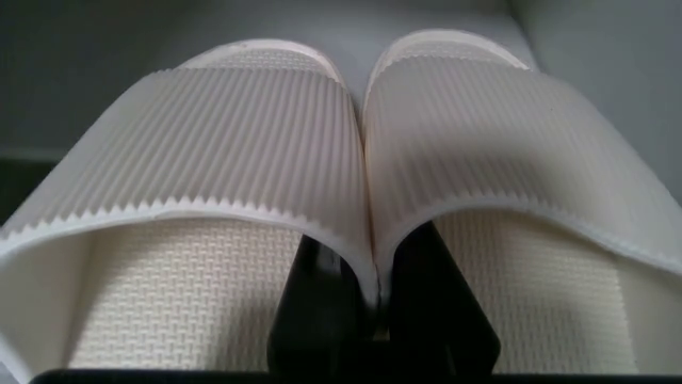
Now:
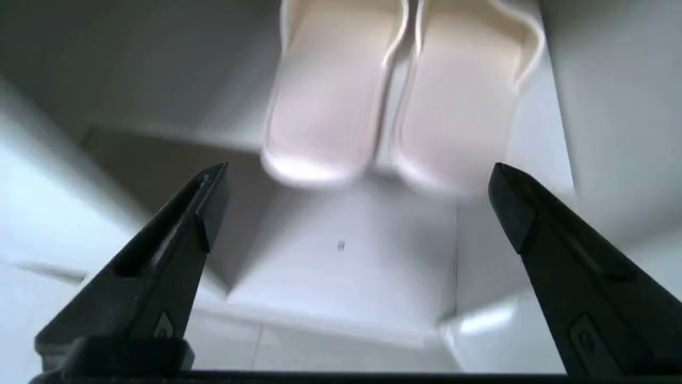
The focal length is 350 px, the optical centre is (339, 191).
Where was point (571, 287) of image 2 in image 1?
on the gripper
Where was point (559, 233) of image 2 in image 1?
on the gripper
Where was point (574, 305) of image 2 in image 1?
on the gripper
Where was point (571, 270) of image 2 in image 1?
on the gripper
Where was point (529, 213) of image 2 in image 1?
on the gripper
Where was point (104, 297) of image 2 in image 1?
on the gripper
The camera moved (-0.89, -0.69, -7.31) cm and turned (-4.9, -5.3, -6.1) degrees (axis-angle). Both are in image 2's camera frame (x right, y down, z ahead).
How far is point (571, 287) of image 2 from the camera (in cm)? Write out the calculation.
Same point in image 1: it moves with the camera, so can't triangulate
Depth ≈ 8.5 cm
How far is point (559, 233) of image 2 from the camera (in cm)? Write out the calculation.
Same point in image 1: it moves with the camera, so can't triangulate
Depth ≈ 8.8 cm
